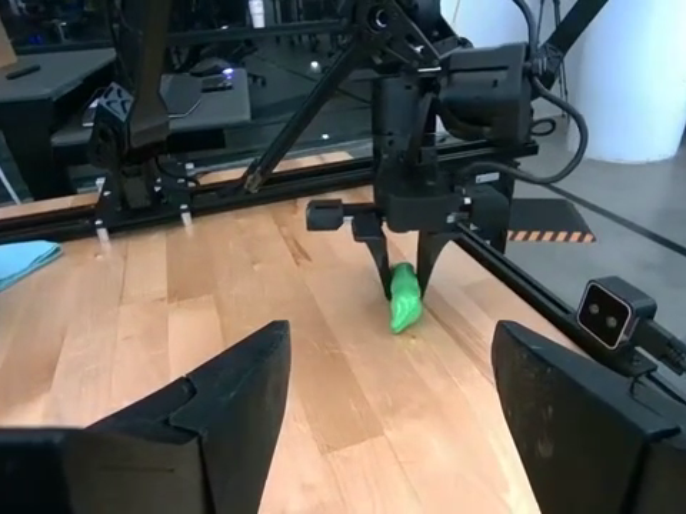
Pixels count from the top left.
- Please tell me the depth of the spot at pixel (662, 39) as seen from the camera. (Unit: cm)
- That's 265.0 cm.
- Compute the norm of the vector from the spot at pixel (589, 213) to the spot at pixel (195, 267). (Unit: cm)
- roughly 243.7 cm
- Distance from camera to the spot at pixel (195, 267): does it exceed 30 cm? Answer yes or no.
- yes
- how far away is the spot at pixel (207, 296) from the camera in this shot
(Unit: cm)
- I'd estimate 48.5 cm.
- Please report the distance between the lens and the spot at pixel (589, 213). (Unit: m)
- That's 2.446 m.
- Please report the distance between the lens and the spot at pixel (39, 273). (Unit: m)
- The camera is 0.544 m from the spot at pixel (39, 273).
